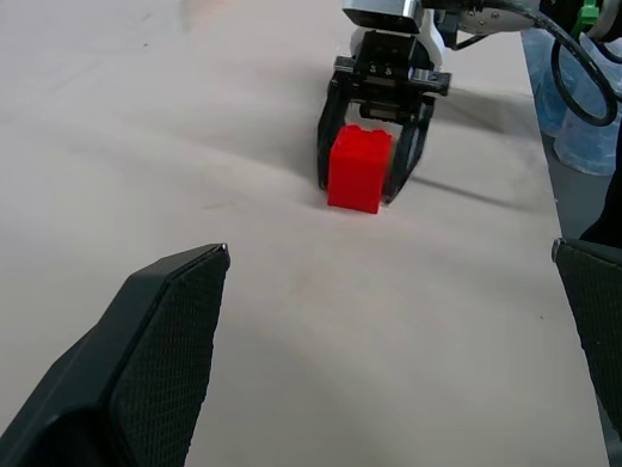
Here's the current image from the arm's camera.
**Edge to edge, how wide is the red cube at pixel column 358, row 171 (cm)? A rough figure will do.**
Maybe 3 cm.

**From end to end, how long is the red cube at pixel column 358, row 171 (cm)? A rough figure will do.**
I'd put the red cube at pixel column 358, row 171 at 5 cm.

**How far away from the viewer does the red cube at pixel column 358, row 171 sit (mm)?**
Depth: 262 mm.

